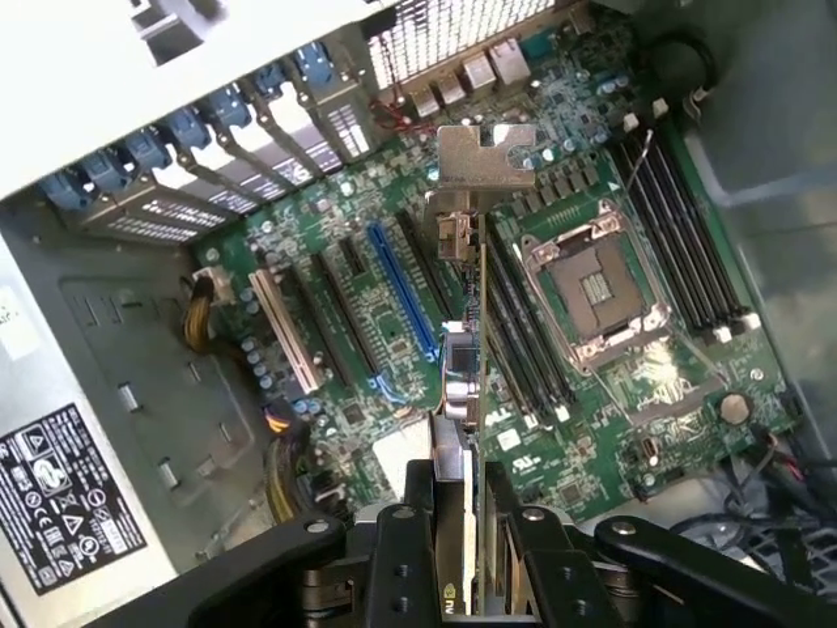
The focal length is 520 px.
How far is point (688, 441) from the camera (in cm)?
34.3
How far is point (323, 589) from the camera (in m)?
0.094
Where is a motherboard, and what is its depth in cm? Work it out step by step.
Pixel: (611, 406)
Opposite edges: (296, 414), (711, 206)
Span in pixels = √((711 − 296)² + (414 − 206)²) = 464 px
Physical span ≈ 30.4 cm
Depth = focal length × physical span / span in pixels = 520 × 30.4 / 464 = 34.1 cm
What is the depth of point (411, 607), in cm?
7.4
